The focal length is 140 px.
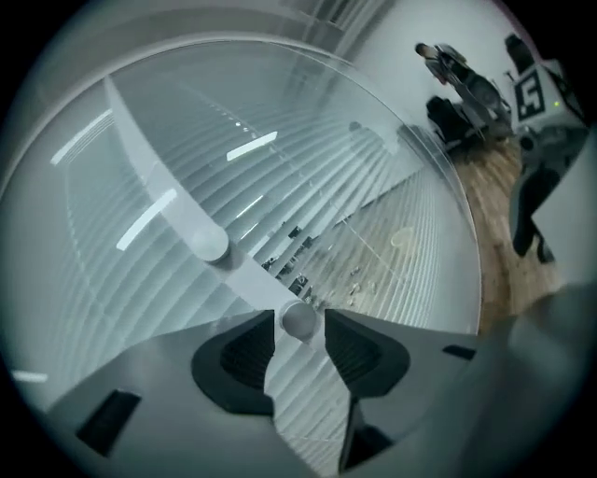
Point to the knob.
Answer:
[299, 319]

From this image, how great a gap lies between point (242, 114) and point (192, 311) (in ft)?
1.126

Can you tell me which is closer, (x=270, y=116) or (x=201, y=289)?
(x=201, y=289)

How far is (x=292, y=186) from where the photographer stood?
21.5 centimetres

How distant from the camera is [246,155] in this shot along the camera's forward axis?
0.651 ft

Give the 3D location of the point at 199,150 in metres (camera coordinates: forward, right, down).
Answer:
(0.168, -0.154, -0.136)

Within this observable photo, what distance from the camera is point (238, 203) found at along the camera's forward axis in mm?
172

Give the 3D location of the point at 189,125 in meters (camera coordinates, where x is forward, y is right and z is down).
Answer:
(0.170, -0.195, -0.203)

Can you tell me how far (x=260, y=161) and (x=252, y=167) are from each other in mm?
21

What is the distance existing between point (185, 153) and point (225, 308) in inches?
8.86

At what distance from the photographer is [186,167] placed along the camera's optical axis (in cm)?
15.5

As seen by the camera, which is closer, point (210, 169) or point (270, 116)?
point (210, 169)

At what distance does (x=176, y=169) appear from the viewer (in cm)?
14.9

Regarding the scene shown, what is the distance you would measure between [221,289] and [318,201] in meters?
0.188

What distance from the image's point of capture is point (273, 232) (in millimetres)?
181

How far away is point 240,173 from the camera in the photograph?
18.4cm

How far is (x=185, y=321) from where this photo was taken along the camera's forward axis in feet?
0.354

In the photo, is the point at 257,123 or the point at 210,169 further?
the point at 257,123
